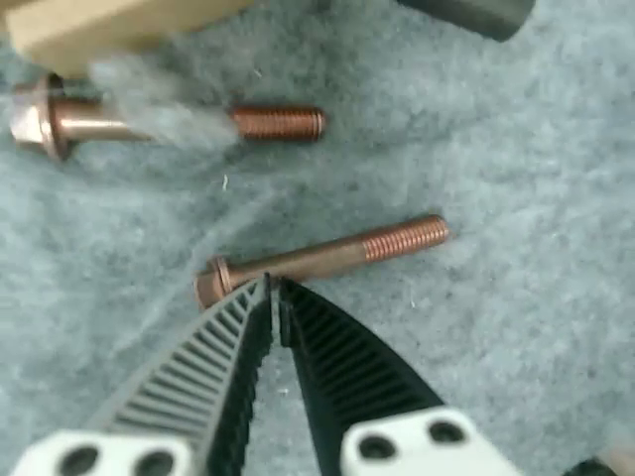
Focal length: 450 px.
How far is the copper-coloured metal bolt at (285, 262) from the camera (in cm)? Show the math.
Actual size ≈ 7.4 cm
Edge pixels: (195, 286), (446, 222)
Apparent size = √((446 - 195)² + (286 - 222)²) = 259 px
Depth = focal length · actual size / apparent size = 450 · 7.4 / 259 = 12.9 cm
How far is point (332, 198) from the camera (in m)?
0.129
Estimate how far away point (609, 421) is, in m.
0.153
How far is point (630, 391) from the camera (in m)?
0.152
